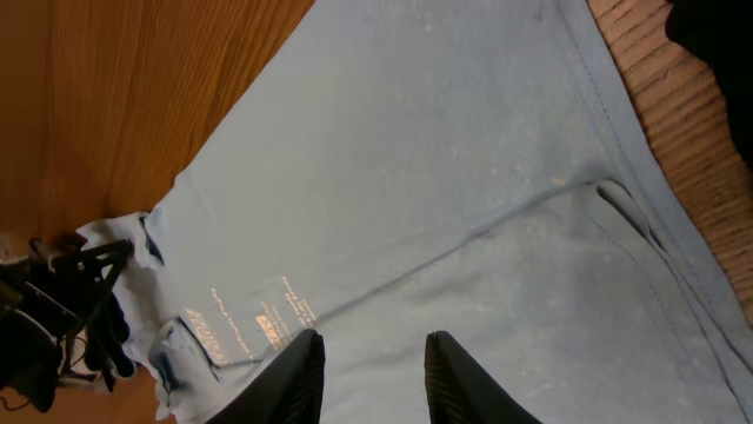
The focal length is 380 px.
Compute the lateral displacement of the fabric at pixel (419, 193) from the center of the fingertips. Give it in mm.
Roughly 26mm to the right for the fabric at pixel (419, 193).
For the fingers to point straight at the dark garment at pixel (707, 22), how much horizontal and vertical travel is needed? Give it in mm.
Move 100mm to the right and 75mm up.
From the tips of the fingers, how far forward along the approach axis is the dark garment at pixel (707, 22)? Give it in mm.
Something like 55mm.
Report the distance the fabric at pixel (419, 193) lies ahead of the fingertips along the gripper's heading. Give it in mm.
Close to 131mm.
